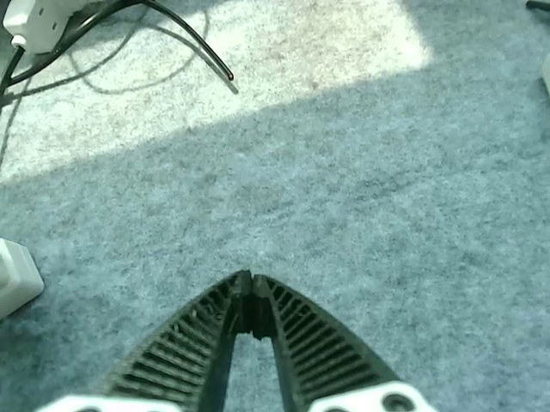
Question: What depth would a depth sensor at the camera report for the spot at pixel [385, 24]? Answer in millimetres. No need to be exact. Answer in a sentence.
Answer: Its depth is about 233 mm.

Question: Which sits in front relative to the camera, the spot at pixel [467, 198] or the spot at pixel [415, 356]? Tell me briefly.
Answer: The spot at pixel [415, 356], it seems.

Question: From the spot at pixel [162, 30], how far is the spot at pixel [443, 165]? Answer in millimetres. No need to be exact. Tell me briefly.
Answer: Straight line: 201 mm.

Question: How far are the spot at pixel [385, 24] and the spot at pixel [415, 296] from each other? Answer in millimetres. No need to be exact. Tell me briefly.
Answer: 163 mm

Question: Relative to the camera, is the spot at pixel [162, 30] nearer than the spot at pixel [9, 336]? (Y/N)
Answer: N.

